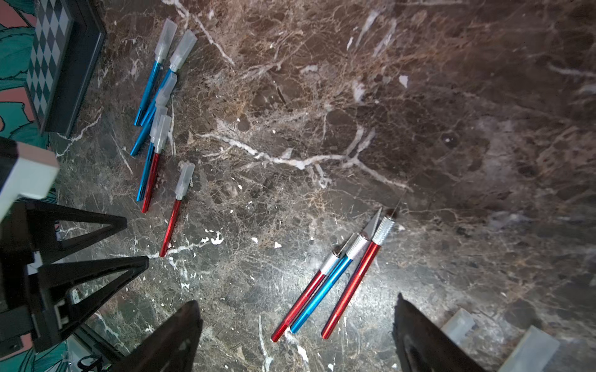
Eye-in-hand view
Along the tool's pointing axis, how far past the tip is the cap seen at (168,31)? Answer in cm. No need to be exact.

about 24 centimetres

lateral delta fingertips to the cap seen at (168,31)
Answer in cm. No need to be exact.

15 centimetres to the left

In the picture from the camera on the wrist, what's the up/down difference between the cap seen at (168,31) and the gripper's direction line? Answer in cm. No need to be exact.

14 centimetres up

